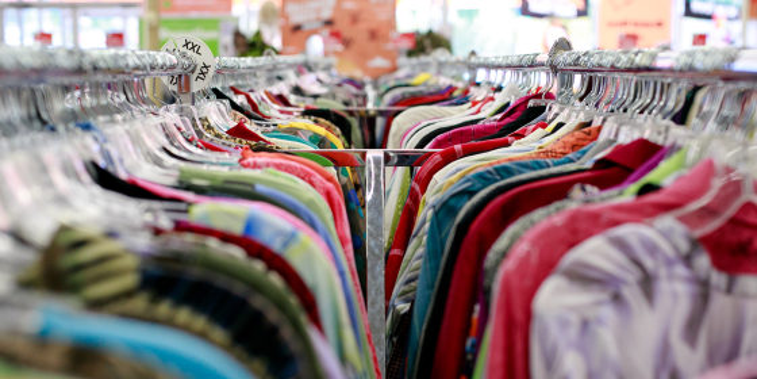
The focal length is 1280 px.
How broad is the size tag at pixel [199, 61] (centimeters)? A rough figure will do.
9

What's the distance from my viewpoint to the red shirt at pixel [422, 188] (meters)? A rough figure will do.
1.87

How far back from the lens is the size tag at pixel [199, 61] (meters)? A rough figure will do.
2.10

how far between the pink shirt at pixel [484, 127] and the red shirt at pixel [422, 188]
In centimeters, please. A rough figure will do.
32

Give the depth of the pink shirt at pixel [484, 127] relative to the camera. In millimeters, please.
2150

